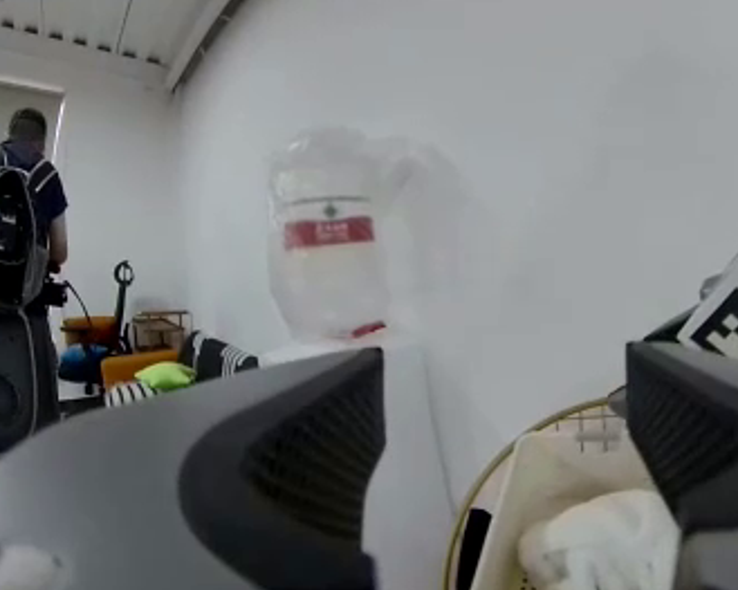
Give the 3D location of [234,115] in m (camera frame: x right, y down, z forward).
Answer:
(-0.779, -0.886, 1.726)

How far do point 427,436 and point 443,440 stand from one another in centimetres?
4.8

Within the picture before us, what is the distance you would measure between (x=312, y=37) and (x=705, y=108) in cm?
131.9

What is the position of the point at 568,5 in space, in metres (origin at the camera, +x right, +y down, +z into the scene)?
(0.340, -0.543, 0.403)

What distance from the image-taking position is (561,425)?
53.0cm

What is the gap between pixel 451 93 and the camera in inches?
25.66

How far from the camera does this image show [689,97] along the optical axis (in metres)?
0.295

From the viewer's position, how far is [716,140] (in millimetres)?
283

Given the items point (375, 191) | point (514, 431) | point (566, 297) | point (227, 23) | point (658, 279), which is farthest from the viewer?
point (227, 23)

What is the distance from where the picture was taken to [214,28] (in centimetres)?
211.8

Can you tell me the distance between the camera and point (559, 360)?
56.7 centimetres

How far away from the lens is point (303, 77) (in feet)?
3.762

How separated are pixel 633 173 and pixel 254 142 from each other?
1.536m

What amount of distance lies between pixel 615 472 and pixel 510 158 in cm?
58.0

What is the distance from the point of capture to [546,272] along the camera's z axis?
0.557m

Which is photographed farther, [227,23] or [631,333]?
[227,23]

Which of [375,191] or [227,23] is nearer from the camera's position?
[375,191]

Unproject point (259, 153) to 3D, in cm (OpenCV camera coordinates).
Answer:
(-50.8, -57.6, 146.2)

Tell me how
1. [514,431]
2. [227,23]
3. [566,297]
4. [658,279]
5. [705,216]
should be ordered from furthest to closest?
[227,23] → [514,431] → [566,297] → [658,279] → [705,216]

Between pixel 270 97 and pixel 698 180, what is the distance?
1.574m

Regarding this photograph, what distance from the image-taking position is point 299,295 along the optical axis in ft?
2.502

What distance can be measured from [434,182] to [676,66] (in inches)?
21.69

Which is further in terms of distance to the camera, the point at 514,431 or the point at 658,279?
the point at 514,431
